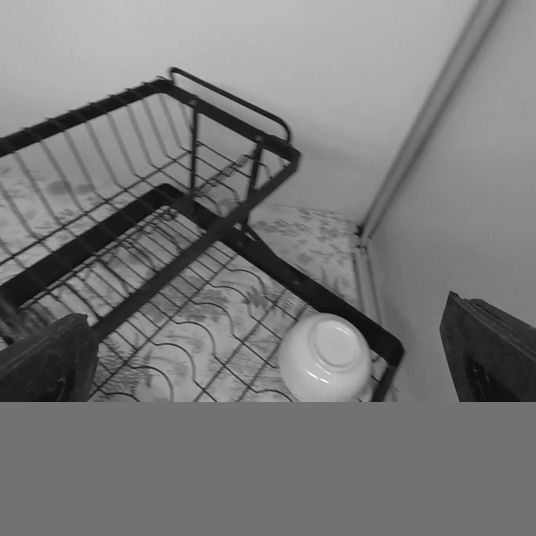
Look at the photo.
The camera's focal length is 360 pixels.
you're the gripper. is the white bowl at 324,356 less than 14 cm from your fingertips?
no
